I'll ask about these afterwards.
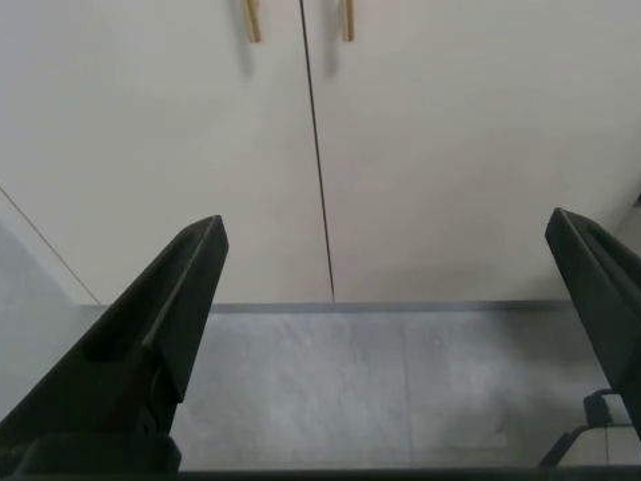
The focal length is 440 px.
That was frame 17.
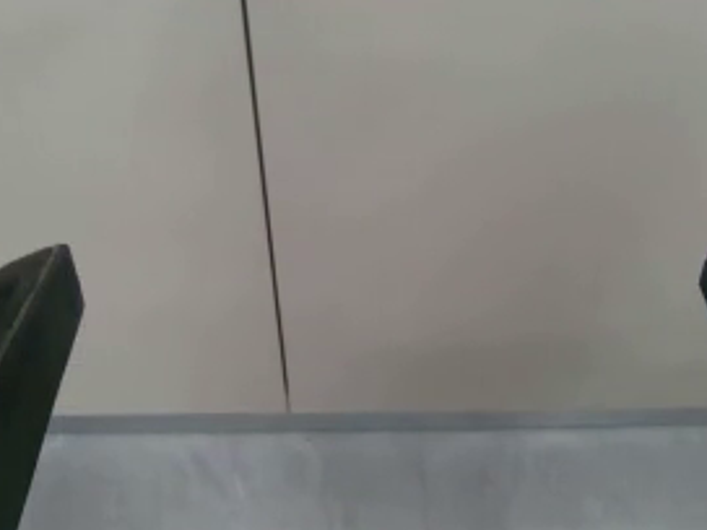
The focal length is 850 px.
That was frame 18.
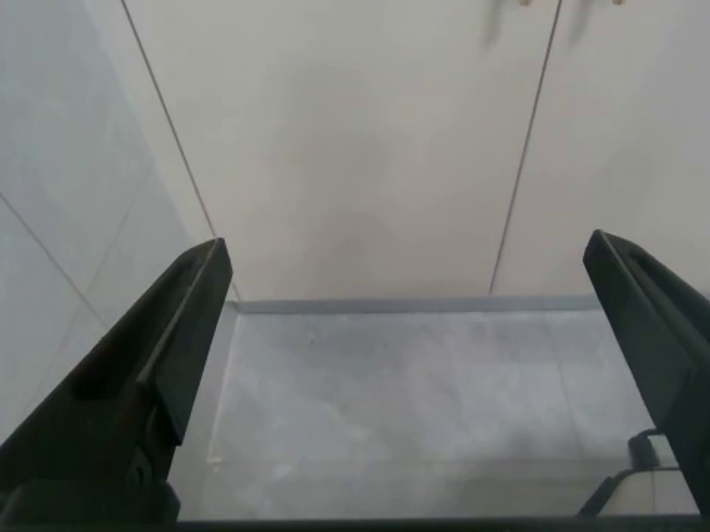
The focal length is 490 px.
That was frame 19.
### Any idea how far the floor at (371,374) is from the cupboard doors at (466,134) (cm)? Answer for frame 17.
42.9 cm

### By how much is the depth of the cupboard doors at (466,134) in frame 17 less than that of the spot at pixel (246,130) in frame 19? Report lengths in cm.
7.1 cm

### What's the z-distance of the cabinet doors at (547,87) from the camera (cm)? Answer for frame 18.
46.3 cm

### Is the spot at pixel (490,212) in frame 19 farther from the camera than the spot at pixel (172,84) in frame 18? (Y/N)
Y

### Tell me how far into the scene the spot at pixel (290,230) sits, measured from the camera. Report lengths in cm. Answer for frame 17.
56.3 cm

